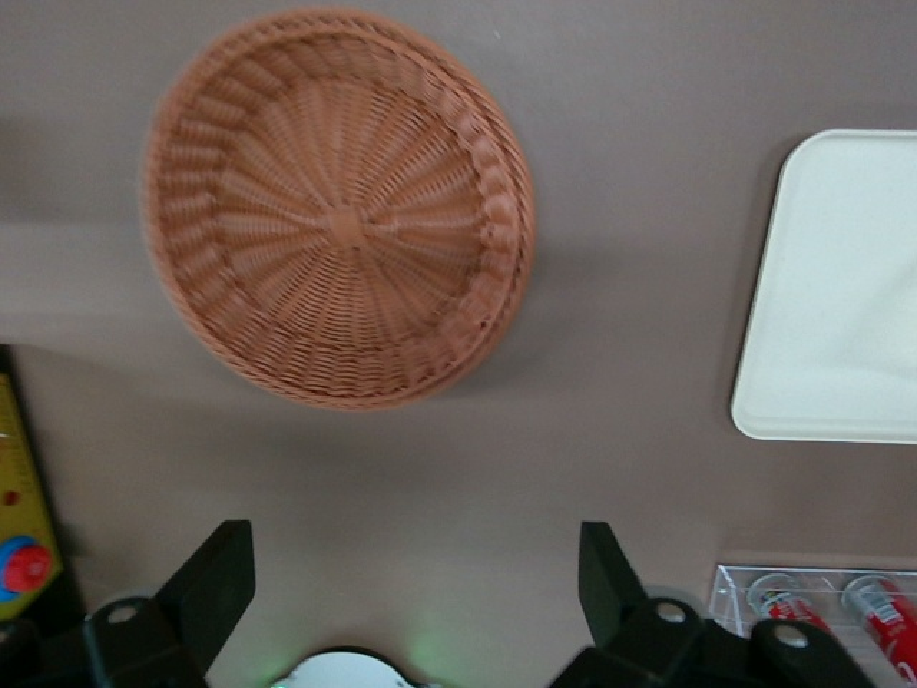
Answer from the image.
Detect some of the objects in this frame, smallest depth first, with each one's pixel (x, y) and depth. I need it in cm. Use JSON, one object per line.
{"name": "brown wicker basket", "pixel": [338, 209], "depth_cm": 44.8}
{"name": "white plastic tray", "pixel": [830, 353], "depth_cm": 48.4}
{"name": "yellow control box", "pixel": [30, 559], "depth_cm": 52.9}
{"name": "red soda can", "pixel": [780, 596], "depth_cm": 55.3}
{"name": "clear plastic container", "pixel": [730, 607], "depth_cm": 58.3}

